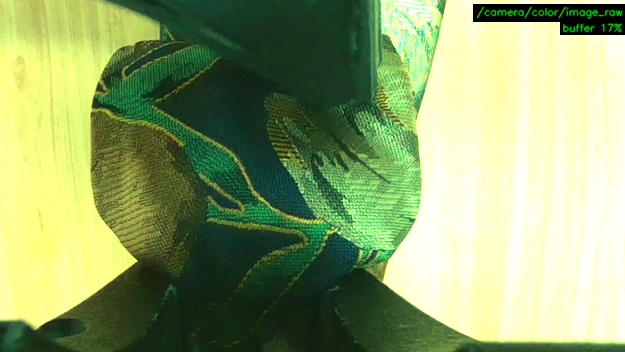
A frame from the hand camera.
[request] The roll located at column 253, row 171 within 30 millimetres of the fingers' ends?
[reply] No
